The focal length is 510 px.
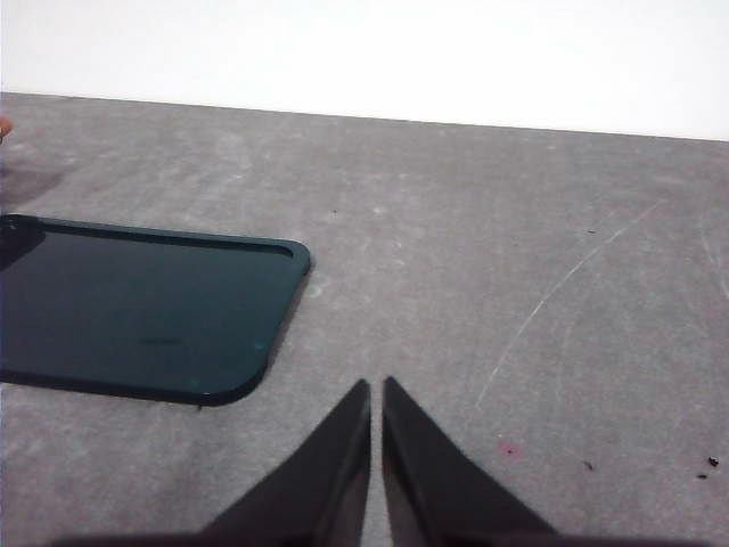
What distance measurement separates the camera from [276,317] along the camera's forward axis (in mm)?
322

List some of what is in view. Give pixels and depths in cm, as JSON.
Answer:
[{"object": "dark tray", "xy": [138, 309], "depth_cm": 32.9}]

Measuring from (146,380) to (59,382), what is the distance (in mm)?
44

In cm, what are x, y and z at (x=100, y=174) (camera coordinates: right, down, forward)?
(-26.8, -9.6, 50.8)

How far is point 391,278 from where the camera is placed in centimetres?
37.5

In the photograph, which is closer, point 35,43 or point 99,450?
point 99,450

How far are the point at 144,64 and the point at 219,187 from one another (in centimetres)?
31.5

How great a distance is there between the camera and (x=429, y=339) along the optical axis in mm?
319

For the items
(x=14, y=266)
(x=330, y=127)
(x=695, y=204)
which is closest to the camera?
(x=14, y=266)

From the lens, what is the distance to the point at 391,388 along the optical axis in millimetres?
114

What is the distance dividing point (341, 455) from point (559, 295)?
12.19 inches

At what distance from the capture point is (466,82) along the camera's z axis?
0.65m

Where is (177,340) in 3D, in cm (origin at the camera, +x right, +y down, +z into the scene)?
(-11.6, 4.0, 30.5)

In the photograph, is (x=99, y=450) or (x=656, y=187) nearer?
(x=99, y=450)

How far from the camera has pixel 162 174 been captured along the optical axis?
51.3cm

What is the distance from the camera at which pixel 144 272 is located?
14.32 inches

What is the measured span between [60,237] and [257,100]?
370mm

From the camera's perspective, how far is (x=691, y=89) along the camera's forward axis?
0.63m
